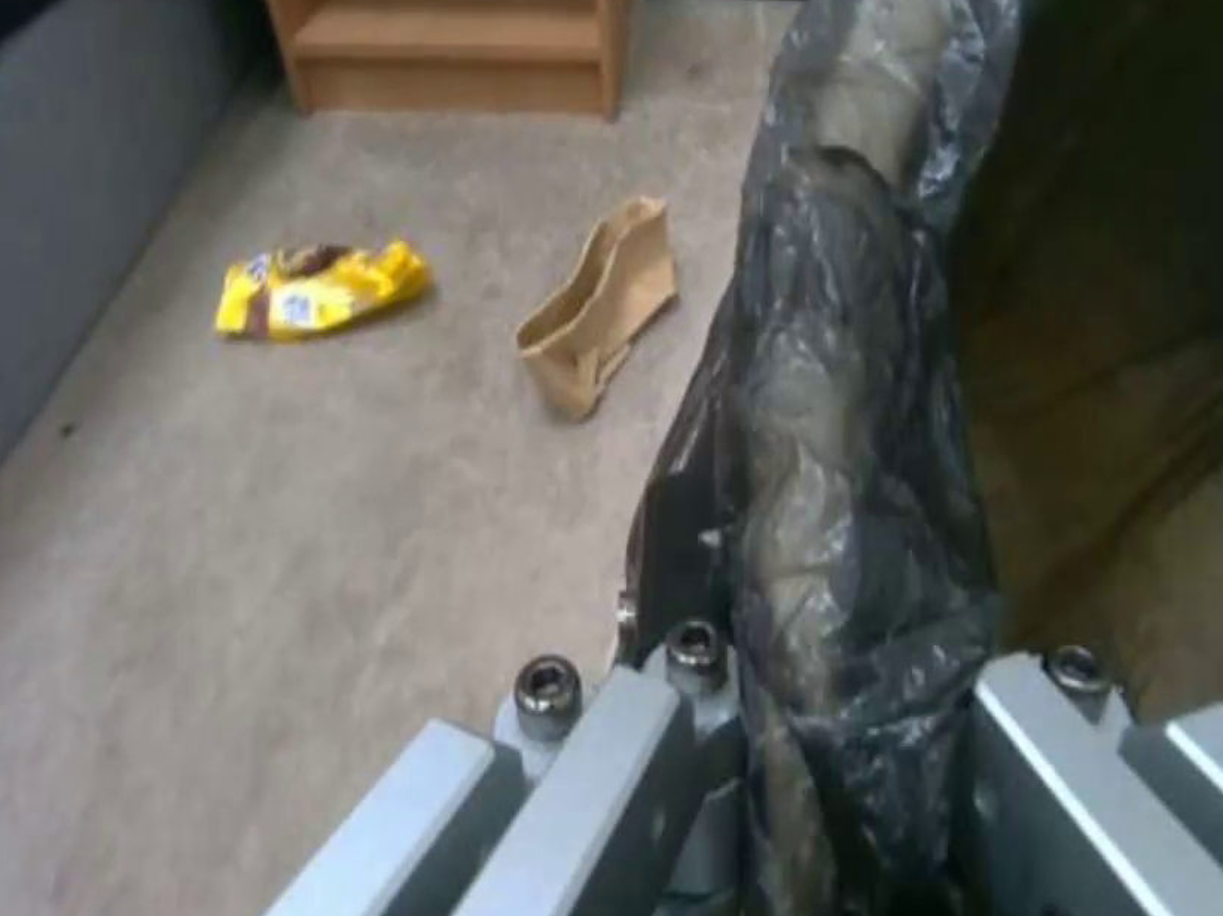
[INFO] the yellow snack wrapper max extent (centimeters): 19
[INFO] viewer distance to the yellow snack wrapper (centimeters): 66
